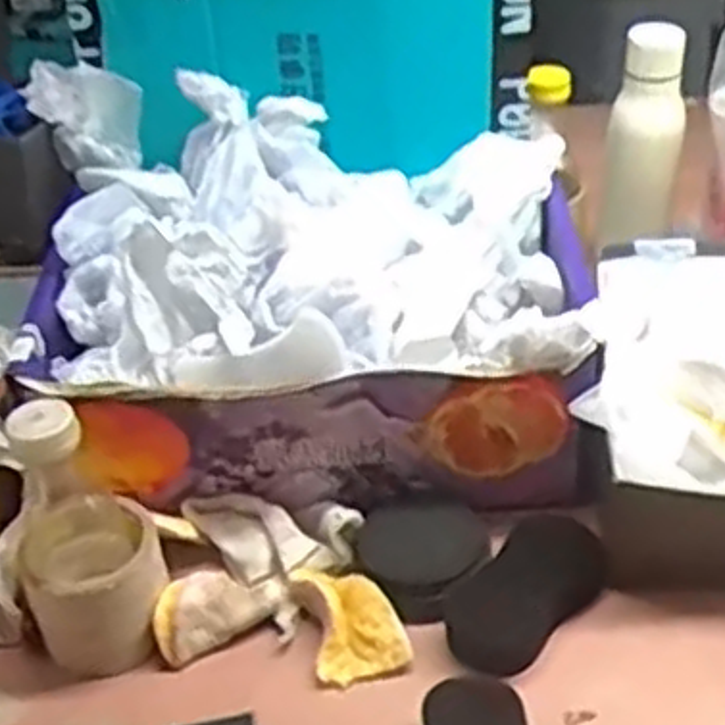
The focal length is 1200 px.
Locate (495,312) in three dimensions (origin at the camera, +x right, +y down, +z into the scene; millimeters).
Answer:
(95, -36, 858)

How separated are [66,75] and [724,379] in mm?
547

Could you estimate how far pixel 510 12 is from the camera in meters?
0.94

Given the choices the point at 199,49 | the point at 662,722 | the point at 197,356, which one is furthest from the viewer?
the point at 199,49

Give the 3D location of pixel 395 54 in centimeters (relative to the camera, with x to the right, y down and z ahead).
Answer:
(2.6, -24.3, 96.4)

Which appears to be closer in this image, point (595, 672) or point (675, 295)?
point (595, 672)

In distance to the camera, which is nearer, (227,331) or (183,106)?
(227,331)

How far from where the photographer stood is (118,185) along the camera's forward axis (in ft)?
3.08

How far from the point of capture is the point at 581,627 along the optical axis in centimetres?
77.9

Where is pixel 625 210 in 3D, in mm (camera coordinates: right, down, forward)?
(244, -141, 1108)

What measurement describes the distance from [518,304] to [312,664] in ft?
0.96

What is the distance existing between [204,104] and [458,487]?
1.155ft

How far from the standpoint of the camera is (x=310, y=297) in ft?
2.60

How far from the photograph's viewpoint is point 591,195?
111.1cm

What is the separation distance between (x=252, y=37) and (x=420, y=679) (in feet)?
1.59

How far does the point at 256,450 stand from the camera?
0.82m

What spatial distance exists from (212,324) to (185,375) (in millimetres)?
39

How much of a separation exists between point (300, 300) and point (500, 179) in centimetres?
23.6

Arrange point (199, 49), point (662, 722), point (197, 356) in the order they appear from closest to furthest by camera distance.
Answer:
point (662, 722), point (197, 356), point (199, 49)

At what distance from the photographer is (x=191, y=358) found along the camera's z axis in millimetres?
810

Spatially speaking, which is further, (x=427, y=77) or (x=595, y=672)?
(x=427, y=77)

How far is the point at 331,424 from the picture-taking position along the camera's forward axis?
2.663ft

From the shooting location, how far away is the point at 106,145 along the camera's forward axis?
3.197ft
